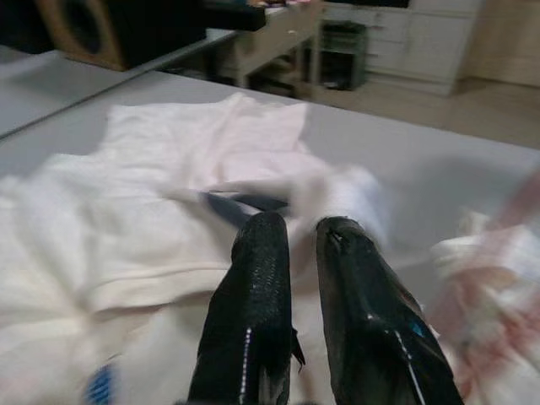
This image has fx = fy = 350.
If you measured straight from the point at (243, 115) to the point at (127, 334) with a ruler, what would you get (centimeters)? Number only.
35.7

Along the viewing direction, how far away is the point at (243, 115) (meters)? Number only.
0.493

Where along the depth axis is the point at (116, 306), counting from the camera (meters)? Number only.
0.225

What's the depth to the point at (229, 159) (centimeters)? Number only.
41.0

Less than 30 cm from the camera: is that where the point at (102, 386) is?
yes

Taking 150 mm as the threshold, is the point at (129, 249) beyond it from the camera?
yes

